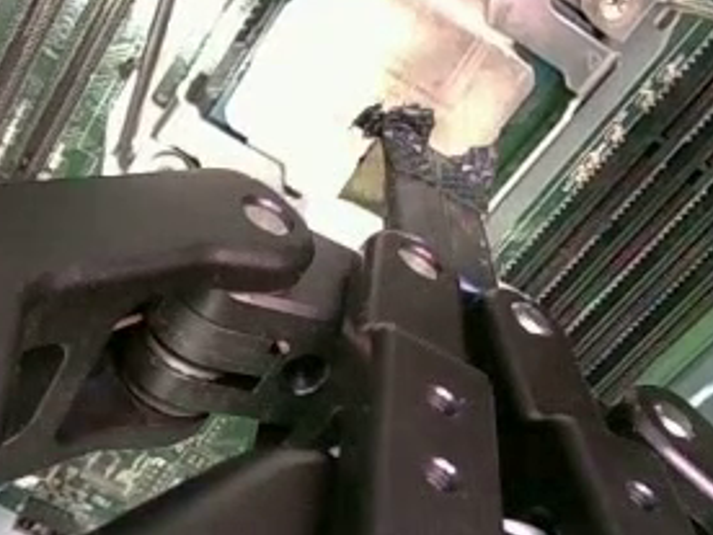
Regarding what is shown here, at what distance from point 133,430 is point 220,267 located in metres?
0.02

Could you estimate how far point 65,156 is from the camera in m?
0.19

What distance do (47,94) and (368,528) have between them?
13.4 cm

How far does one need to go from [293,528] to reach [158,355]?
3.4 centimetres

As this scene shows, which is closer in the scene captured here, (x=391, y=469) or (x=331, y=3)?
(x=391, y=469)

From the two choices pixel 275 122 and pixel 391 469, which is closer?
pixel 391 469

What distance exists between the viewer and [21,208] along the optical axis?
0.09 m

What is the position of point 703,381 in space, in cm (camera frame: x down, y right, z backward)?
(2.3, 7.1, -21.3)

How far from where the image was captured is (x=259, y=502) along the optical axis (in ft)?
0.26

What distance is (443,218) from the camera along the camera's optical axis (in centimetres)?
14.5

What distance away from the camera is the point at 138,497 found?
0.24m

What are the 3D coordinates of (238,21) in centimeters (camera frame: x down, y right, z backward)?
(-4.1, -2.0, -17.3)

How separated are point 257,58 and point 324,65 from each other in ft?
0.04

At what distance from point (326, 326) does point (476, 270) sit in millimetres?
31

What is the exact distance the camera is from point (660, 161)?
18.9cm

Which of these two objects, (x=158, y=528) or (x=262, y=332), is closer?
(x=158, y=528)

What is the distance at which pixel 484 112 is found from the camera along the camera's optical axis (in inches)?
7.03

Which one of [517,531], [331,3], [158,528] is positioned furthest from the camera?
[331,3]

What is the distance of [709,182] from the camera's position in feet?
0.62

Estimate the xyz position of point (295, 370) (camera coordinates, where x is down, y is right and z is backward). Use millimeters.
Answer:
(12, -7, -115)

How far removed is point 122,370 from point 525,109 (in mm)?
97

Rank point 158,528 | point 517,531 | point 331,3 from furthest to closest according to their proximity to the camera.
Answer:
point 331,3 > point 517,531 > point 158,528

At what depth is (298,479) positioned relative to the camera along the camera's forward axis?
0.277 ft
